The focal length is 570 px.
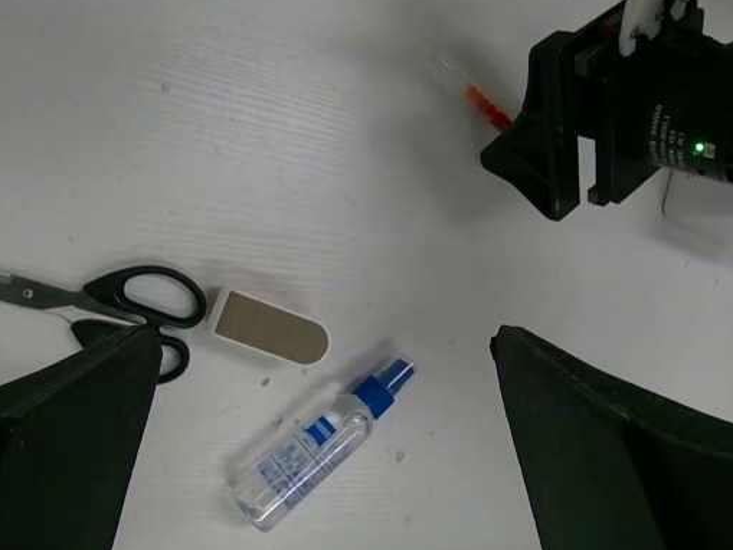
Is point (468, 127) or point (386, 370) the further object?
point (468, 127)

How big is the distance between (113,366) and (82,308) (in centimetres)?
18.8

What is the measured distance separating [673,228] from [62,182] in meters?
0.44

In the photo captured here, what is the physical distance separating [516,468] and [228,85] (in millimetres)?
328

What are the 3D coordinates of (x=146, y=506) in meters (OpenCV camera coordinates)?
(-0.123, 0.129, 0.309)

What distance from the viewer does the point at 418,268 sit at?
367 millimetres

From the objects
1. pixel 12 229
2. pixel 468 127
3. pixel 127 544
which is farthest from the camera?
pixel 468 127

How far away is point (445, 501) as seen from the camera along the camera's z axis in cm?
39.3

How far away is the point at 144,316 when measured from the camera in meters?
0.29

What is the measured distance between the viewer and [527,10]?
385 millimetres

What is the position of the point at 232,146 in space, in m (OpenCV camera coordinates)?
(-0.075, -0.072, 0.311)

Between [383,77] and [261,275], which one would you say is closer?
[261,275]

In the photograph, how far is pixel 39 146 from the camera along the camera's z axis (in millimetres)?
272

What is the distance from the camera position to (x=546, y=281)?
1.353ft

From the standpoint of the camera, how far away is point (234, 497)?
12.94 inches

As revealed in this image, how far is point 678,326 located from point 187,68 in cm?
42.7

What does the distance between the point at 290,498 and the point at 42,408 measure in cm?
24.7

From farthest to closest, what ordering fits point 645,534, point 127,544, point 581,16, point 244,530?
1. point 581,16
2. point 244,530
3. point 127,544
4. point 645,534

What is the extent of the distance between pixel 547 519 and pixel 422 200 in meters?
0.27

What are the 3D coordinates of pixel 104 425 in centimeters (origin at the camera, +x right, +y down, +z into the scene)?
(-5.4, 3.1, 11.4)

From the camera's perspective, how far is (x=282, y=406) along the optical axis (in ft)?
1.11

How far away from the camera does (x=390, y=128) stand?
0.35 m

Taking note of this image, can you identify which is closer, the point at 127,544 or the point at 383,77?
the point at 127,544
